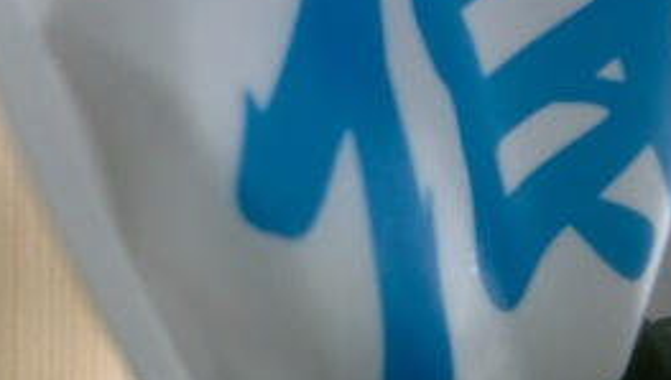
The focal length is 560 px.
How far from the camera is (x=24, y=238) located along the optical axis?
212 millimetres

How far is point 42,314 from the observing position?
225 mm

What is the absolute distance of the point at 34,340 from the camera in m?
0.221

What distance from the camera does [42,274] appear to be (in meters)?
0.223

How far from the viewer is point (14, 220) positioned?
0.206 m

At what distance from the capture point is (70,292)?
24.5 cm
